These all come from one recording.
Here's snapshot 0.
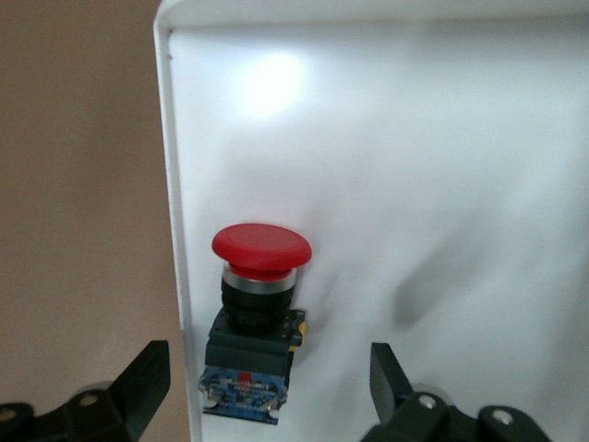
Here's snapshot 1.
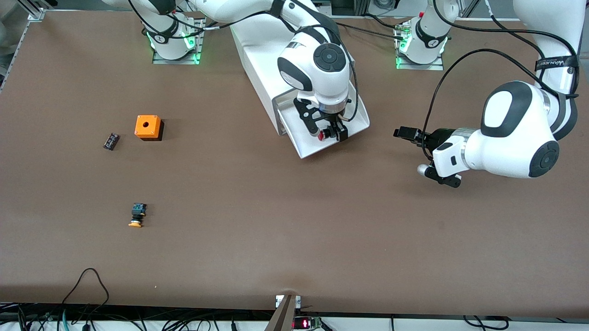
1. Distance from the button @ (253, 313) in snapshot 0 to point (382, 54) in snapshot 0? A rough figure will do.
0.15 m
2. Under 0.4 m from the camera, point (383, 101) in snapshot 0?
Yes
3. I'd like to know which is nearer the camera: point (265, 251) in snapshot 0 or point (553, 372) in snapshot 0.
Point (265, 251) in snapshot 0
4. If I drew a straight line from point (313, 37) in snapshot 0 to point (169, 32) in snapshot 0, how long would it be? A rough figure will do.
0.08 m
